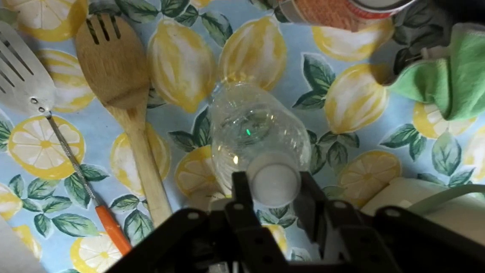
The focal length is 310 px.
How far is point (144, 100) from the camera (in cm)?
32.7
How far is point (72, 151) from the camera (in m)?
0.350
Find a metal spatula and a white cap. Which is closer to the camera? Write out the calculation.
Metal spatula: pixel (6, 68), depth ~ 29.4 cm
White cap: pixel (275, 183), depth ~ 15.7 cm
Comparison: 15.7 < 29.4
Answer: white cap
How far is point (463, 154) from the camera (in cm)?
38.3
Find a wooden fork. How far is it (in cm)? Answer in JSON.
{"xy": [117, 72], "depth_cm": 31.8}
